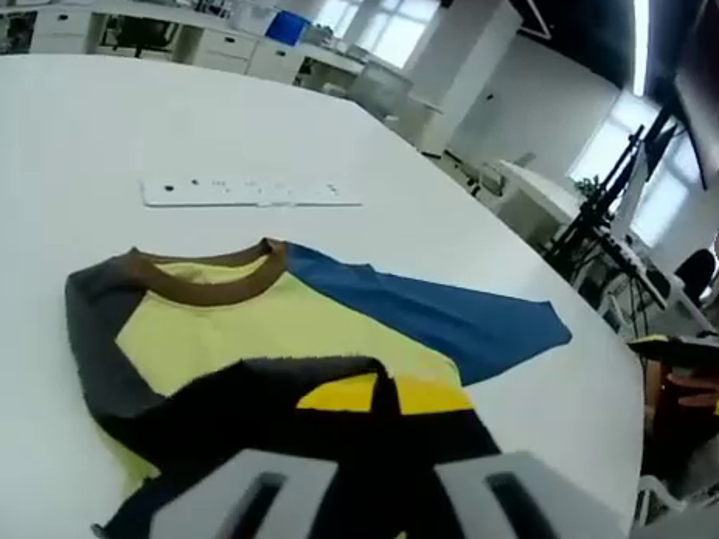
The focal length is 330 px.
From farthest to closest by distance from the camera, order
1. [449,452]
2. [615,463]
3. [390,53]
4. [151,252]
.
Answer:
[390,53], [615,463], [151,252], [449,452]

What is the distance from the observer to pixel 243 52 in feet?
5.695

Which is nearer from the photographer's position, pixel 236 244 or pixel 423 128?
pixel 236 244

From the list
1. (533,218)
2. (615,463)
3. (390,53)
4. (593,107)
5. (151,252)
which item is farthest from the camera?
(390,53)

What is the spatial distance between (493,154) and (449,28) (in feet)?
6.892

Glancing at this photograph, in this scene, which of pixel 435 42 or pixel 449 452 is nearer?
pixel 449 452

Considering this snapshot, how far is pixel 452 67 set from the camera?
368.4 cm

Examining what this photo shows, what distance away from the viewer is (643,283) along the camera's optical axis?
0.547 meters

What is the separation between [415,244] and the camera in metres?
0.449

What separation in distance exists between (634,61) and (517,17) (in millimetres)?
1939

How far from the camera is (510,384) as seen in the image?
30.8 centimetres

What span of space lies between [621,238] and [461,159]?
4.800 m

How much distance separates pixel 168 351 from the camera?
177 mm

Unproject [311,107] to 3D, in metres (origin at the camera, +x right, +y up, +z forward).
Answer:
(-0.129, 0.410, 0.763)

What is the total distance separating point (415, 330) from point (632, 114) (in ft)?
17.514

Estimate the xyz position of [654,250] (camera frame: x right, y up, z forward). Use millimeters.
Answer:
(4126, 147, 3210)

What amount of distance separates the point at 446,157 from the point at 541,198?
3200 mm

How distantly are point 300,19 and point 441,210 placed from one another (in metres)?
2.272

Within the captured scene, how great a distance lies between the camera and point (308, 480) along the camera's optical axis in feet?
0.194

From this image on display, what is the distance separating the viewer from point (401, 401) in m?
0.096

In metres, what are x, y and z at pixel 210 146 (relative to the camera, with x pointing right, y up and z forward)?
(-0.207, 0.162, 0.393)

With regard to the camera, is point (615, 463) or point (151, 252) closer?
point (151, 252)

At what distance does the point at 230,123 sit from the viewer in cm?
47.9
